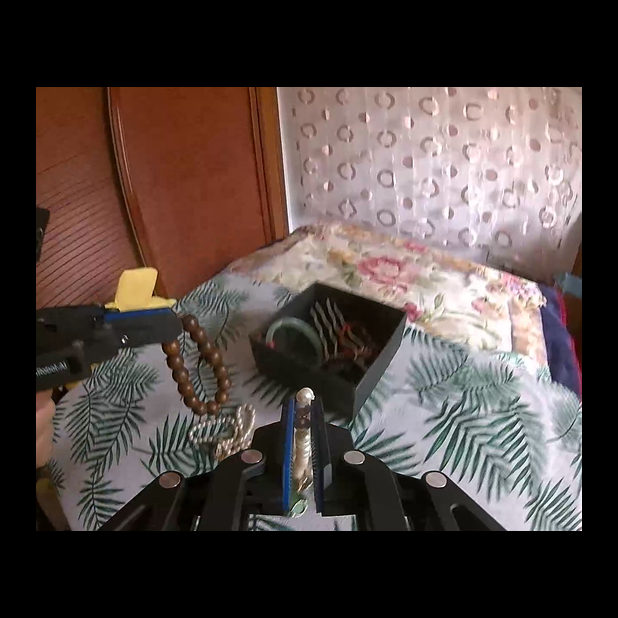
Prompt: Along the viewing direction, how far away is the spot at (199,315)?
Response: Approx. 40.6 cm

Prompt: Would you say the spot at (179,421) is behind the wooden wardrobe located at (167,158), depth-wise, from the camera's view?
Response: No

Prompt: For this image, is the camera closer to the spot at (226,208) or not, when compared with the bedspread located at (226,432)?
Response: No

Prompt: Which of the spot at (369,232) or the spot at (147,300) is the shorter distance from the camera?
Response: The spot at (147,300)

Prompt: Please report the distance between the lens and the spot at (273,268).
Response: Approx. 103.2 cm

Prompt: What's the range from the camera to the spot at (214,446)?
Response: Approx. 22.0 cm

